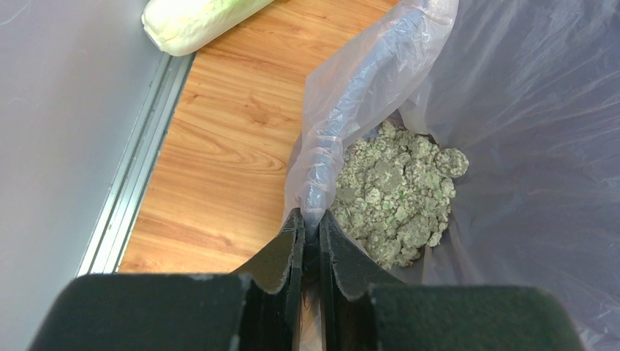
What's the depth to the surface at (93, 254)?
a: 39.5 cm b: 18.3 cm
a: 39.5 cm
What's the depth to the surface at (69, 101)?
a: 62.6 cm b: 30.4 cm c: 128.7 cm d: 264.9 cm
b: 30.4 cm
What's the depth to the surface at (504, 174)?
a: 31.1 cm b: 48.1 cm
a: 31.1 cm
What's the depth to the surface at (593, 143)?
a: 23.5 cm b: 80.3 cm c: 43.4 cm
a: 23.5 cm
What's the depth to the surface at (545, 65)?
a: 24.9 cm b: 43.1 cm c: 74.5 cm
a: 24.9 cm
